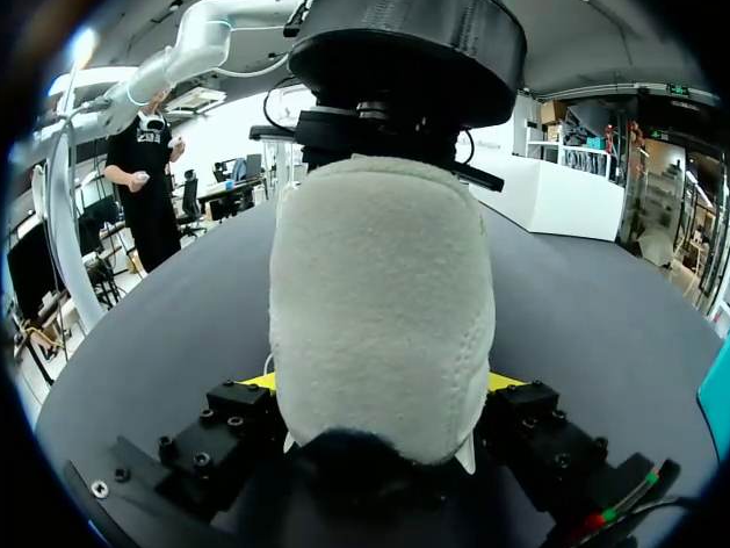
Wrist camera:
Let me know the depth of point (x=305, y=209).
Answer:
6.2 cm
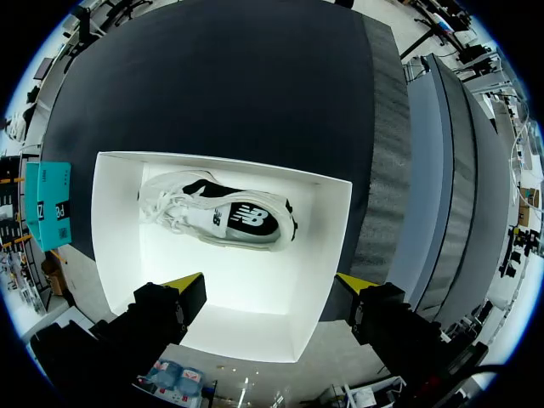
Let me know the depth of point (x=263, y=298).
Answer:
35.1 cm
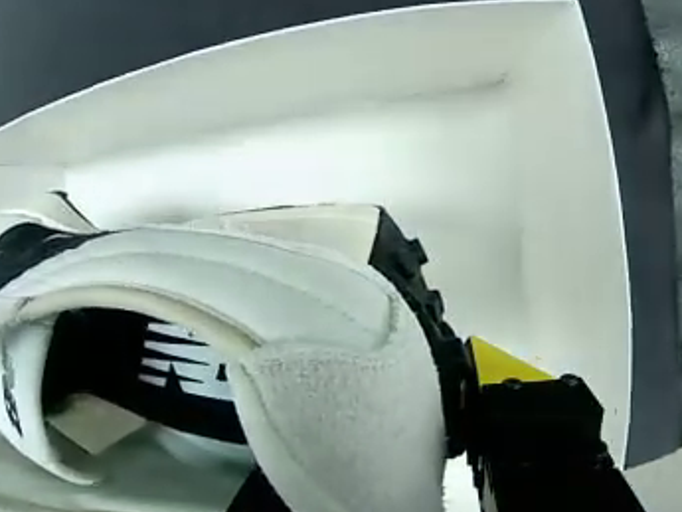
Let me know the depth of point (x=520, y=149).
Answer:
21.2 cm
